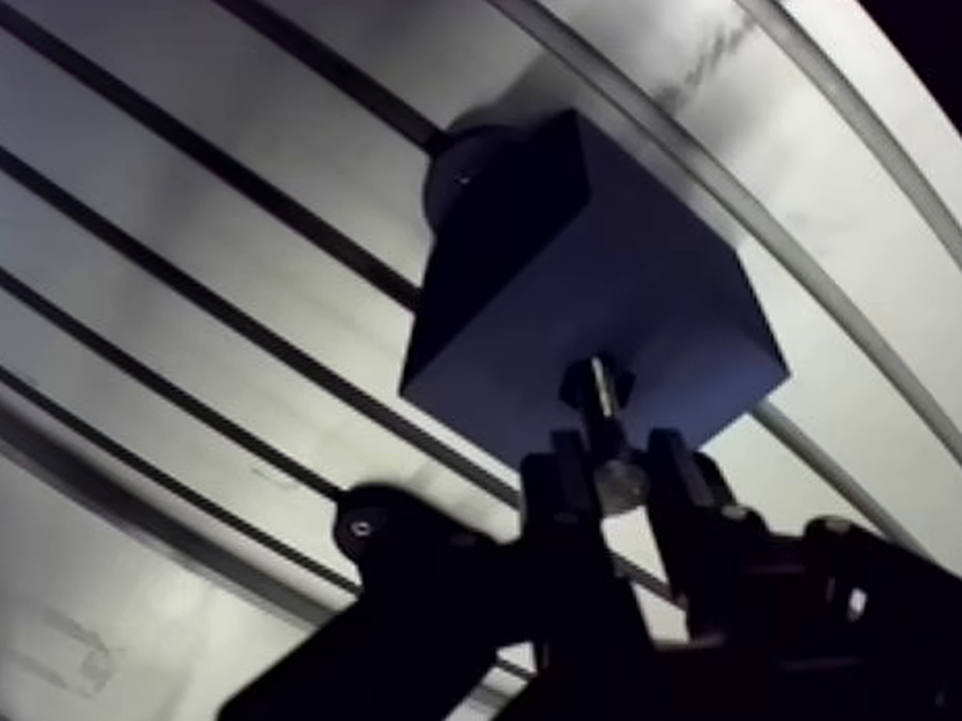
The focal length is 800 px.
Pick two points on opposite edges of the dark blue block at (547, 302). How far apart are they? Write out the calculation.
Physical span: about 10.1 cm
Edges: (446, 213), (702, 440)
Span in the image = sqrt((702 - 446)^2 + (440 - 213)^2) = 342 px
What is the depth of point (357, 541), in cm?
33.4
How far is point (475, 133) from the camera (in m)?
0.23
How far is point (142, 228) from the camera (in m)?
0.26
